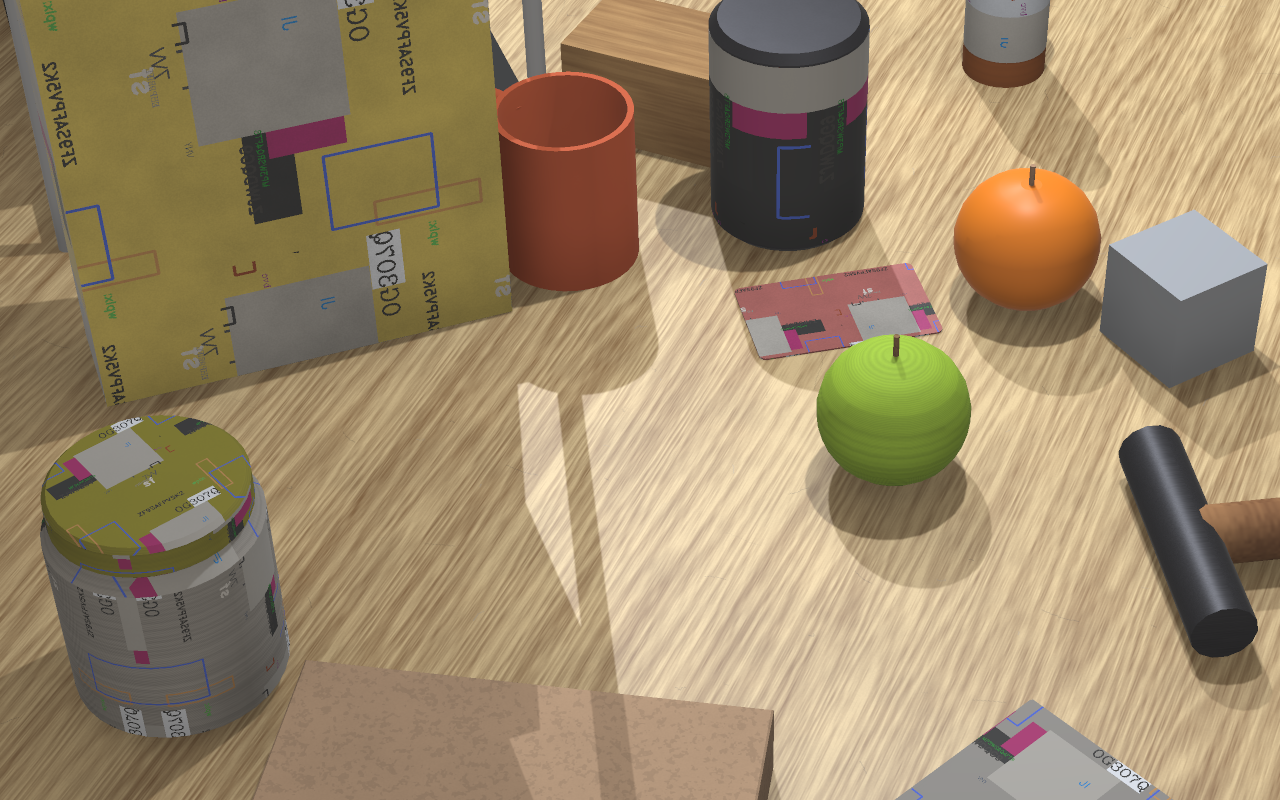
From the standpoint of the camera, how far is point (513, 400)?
1.131 meters

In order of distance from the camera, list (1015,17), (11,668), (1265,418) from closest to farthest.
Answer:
1. (11,668)
2. (1265,418)
3. (1015,17)

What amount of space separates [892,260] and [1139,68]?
0.214 meters

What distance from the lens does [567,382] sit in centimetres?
114.0

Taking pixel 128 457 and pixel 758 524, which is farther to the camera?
pixel 758 524

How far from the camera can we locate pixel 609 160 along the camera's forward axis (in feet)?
3.784

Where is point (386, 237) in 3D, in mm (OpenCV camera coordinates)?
(-113, -72, 1130)

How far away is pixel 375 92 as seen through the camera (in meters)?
1.082

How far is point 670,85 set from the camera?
1.245 meters

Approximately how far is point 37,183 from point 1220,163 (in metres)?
0.588

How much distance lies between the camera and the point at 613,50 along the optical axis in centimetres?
125.5

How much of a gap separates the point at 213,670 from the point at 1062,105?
1.860 ft

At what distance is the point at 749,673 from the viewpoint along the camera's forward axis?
99.8cm

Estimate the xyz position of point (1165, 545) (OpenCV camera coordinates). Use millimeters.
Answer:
(210, 58, 1018)

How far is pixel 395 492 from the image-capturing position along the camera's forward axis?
1086mm

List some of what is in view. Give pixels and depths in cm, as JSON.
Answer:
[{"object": "block", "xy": [1182, 297], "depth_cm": 109.5}, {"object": "jar", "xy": [164, 576], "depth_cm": 92.7}]

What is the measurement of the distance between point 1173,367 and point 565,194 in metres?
0.282

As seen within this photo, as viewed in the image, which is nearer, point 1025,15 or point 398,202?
point 398,202
